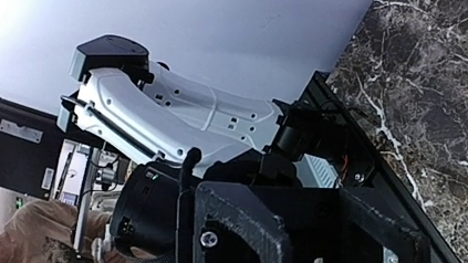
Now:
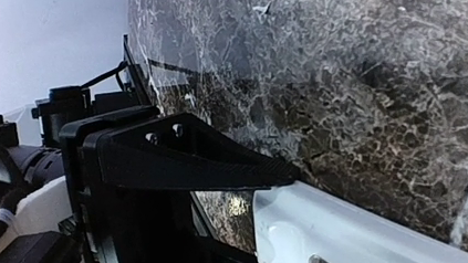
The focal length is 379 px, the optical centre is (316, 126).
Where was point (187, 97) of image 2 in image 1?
[465, 164]
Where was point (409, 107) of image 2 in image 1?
out of view
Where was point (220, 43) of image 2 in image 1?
out of view
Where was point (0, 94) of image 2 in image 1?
[187, 65]
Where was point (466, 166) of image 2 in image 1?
out of view
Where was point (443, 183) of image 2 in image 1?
out of view
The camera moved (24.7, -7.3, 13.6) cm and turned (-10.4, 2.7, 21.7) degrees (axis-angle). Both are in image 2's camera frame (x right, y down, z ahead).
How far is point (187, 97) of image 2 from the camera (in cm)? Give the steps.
Match in image 1: (465, 164)
Lens distortion: too large to triangulate
Estimated depth ≈ 29.3 cm
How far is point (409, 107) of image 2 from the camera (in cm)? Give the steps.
Match in image 1: out of view, so can't triangulate
Estimated depth ≈ 10.5 cm
